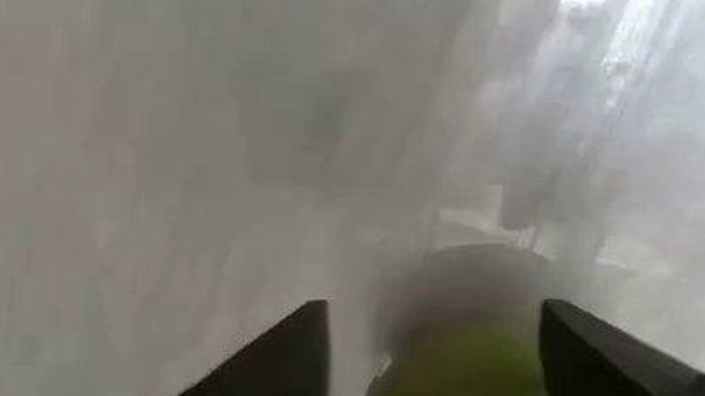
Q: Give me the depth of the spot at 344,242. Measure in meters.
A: roughly 0.143 meters
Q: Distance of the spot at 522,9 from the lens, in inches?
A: roughly 4.8 inches
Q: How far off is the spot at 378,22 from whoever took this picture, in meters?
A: roughly 0.125 meters
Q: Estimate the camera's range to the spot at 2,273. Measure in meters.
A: roughly 0.157 meters
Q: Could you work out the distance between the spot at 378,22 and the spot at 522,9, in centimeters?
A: roughly 3.1 centimeters
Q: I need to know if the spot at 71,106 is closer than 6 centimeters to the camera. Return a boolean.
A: false
